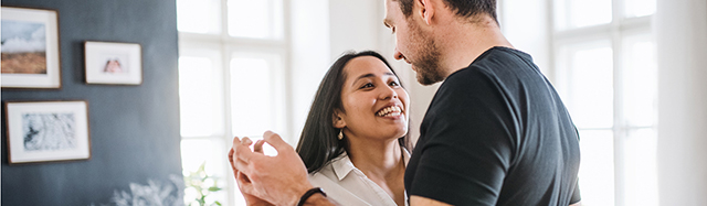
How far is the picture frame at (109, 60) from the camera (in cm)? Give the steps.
Edge pixels: (84, 62), (142, 62)
True span: about 35.5 cm
Apparent span = 142 - 84 = 58 px
Focal length: about 560 px
Distance from the camera = focal length * true span / apparent span = 560 * 35.5 / 58 = 342.8 cm
